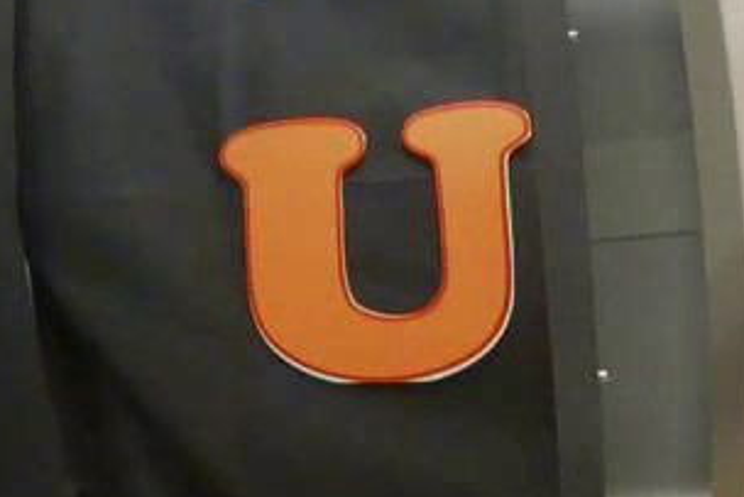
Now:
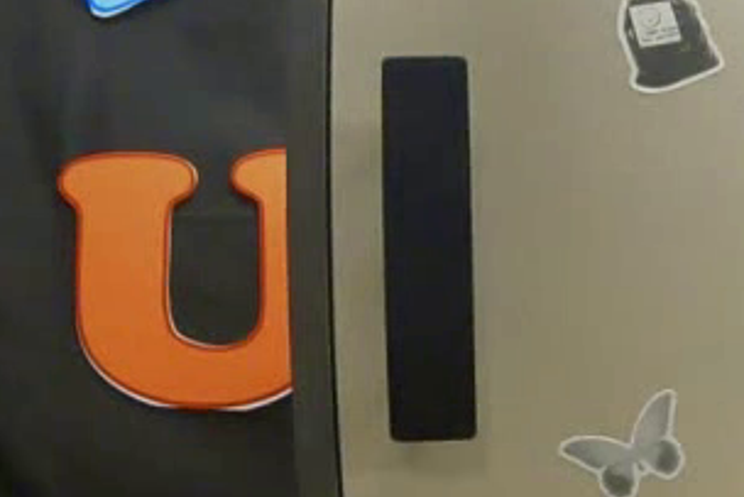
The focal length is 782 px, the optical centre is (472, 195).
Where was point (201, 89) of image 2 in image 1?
[360, 50]
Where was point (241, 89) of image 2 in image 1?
[401, 46]
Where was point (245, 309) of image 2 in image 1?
[429, 273]
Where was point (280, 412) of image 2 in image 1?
[479, 379]
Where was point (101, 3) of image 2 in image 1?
out of view
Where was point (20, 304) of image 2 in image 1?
[191, 286]
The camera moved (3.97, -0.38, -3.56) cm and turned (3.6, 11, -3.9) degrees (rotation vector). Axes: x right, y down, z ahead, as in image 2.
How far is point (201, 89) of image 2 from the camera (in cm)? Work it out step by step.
In image 1: (360, 50)
Lens distortion: too large to triangulate
Estimated depth ≈ 76.5 cm
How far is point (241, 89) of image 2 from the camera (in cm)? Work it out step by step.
In image 1: (401, 46)
Lens distortion: too large to triangulate
Estimated depth ≈ 76.6 cm
